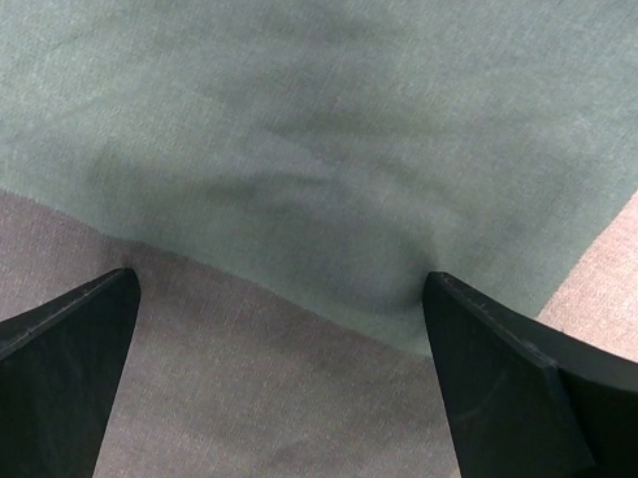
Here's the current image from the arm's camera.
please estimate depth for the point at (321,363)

I'd estimate 155 mm.

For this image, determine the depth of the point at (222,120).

127 mm, roughly.

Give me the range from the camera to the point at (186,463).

The camera is 170 mm from the point at (186,463).

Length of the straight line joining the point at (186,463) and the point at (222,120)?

They're about 115 mm apart.

